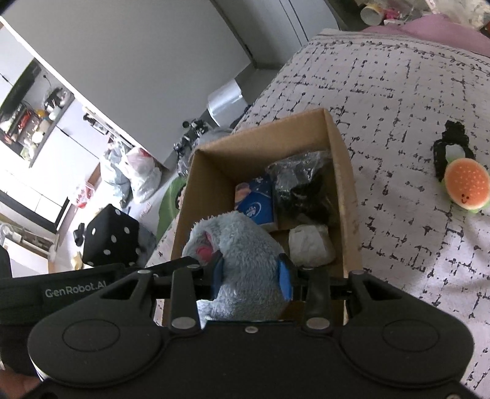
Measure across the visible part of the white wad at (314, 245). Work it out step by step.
Real size ≈ 4.3 cm
Endpoints: (289, 248), (332, 243)
Size in the image = sqrt((332 - 289)^2 + (248 - 243)^2) = 43 px
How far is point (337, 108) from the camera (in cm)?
30.3
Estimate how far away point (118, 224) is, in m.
1.04
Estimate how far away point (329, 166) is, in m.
0.19
